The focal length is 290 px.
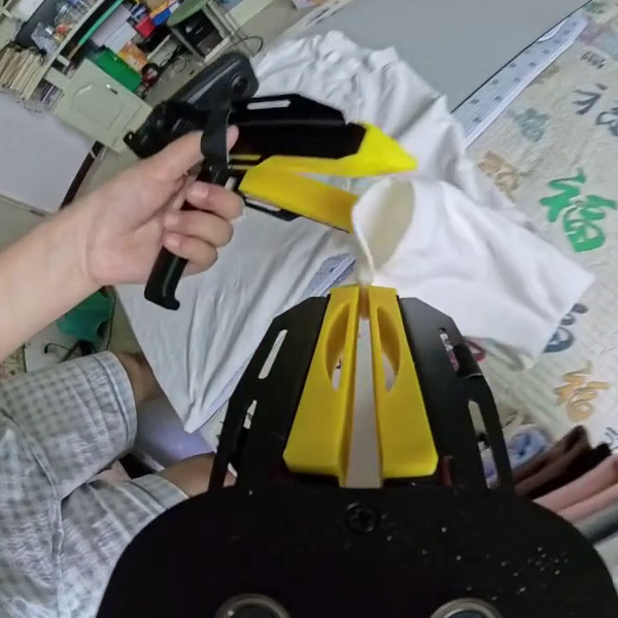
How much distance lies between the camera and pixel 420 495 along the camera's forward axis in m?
0.047

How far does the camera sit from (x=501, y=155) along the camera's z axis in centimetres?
35.1

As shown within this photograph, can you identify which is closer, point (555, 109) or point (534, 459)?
point (534, 459)

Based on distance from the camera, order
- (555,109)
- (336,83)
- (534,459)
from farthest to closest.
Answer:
(336,83) → (555,109) → (534,459)

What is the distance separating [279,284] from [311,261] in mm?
65

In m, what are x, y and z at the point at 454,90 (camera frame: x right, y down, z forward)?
(0.240, -0.390, 0.381)

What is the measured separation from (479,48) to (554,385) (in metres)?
0.635

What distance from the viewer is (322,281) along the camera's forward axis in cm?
45.1

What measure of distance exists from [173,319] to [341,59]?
64.9cm

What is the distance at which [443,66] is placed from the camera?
39.3 centimetres

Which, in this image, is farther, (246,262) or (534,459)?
(246,262)

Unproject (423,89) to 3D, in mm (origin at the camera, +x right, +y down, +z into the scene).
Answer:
(189, -397, 404)

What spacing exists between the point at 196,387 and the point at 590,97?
3.078 feet

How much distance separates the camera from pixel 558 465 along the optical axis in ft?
0.646

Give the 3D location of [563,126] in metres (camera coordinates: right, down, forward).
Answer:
(0.415, -0.314, 0.302)

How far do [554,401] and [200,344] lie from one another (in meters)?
0.585

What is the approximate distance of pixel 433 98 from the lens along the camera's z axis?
396 millimetres

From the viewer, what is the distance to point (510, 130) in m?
0.346

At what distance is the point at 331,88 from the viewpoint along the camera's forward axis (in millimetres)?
484

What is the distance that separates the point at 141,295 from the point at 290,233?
15.47 inches

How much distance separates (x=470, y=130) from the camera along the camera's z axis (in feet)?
1.211

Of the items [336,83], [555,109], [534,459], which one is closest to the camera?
[534,459]

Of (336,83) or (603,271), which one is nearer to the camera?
(603,271)
